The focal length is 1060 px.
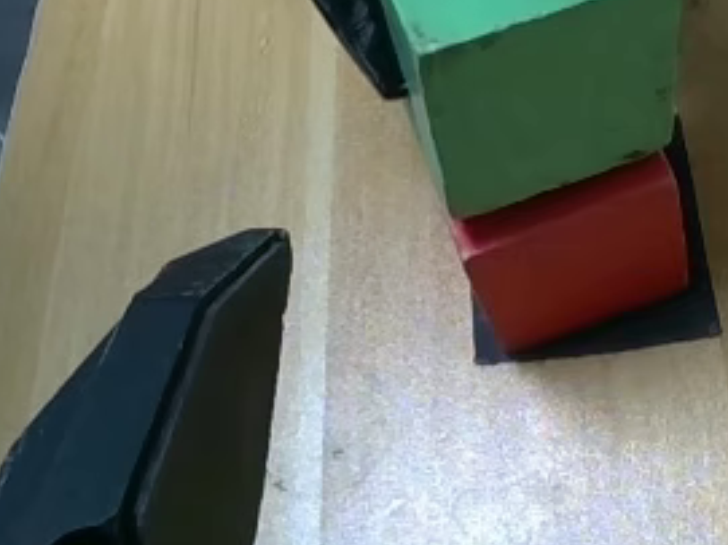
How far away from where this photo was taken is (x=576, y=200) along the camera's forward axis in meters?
0.180

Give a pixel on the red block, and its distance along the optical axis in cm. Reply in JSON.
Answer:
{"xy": [568, 253], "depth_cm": 18.6}

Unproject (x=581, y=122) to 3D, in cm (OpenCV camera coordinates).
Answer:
(3.5, -2.4, 16.6)

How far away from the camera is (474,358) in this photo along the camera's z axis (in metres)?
0.212

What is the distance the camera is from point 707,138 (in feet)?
0.731

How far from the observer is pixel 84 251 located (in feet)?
0.835

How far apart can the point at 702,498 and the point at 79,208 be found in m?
0.159

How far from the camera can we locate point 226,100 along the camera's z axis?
26.7 cm

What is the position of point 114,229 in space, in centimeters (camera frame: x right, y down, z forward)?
(-5.8, -1.0, 25.6)

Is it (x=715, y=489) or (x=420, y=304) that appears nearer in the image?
(x=715, y=489)

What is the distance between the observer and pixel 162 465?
0.290ft

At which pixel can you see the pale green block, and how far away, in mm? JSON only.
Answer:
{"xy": [522, 38], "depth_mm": 150}

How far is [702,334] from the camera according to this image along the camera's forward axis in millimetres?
200

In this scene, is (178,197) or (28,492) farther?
(178,197)

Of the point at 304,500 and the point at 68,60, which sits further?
the point at 68,60

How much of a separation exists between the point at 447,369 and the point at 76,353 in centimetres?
8.4

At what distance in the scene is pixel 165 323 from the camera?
101 mm

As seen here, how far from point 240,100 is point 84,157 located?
0.135ft

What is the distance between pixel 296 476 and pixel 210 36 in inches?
4.96
